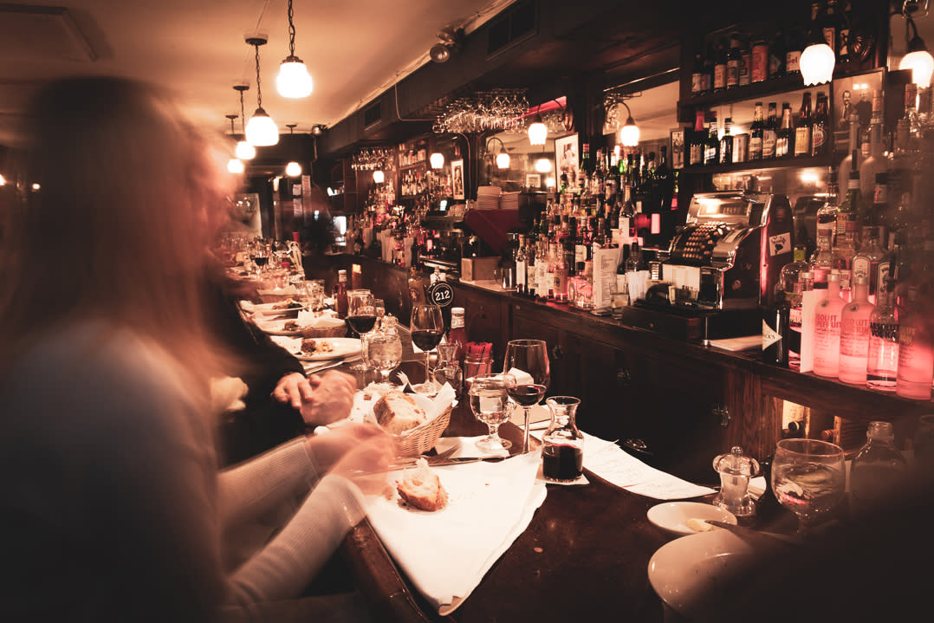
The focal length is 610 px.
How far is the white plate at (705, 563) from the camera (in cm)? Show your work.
Endpoints: (662, 603), (737, 535)
True size ≈ 13.9 cm
Size in the image = √((737 − 662)² + (603 − 535)²) = 101 px
Distance = focal length × true size ÷ size in the image = 610 × 13.9 ÷ 101 = 84.0 cm
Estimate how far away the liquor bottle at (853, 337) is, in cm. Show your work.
Endpoints: (860, 276), (849, 383)
True size ≈ 35.6 cm
Size in the image = √((860 − 849)² + (383 − 276)²) = 108 px
Distance = focal length × true size ÷ size in the image = 610 × 35.6 ÷ 108 = 201.1 cm
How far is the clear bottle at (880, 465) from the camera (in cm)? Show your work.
Endpoints: (891, 424), (851, 510)
True size ≈ 14.9 cm
Size in the image = √((891 − 851)² + (510 − 424)²) = 95 px
Distance = focal length × true size ÷ size in the image = 610 × 14.9 ÷ 95 = 95.7 cm
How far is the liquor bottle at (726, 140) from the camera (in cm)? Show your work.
Endpoints: (727, 117), (725, 164)
True size ≈ 25.0 cm
Size in the image = √((727 − 725)² + (164 − 117)²) = 47 px
Distance = focal length × true size ÷ size in the image = 610 × 25.0 ÷ 47 = 324.5 cm
